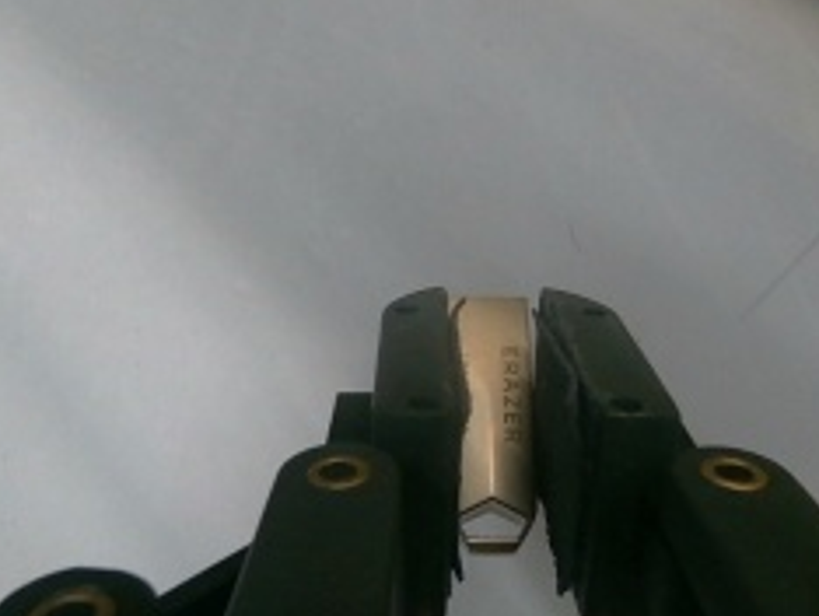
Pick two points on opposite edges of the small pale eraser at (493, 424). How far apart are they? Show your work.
Real size: about 3.2 cm
Edges: (493, 299), (493, 551)
Apparent size = 551 - 299 = 252 px
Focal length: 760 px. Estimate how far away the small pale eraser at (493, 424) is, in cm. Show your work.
Distance = focal length * real size / apparent size = 760 * 3.2 / 252 = 9.7 cm
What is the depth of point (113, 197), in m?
0.168
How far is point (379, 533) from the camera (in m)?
0.061
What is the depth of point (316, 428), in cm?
14.0
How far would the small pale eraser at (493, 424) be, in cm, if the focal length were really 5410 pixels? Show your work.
Distance = focal length * real size / apparent size = 5410 * 3.2 / 252 = 68.7 cm
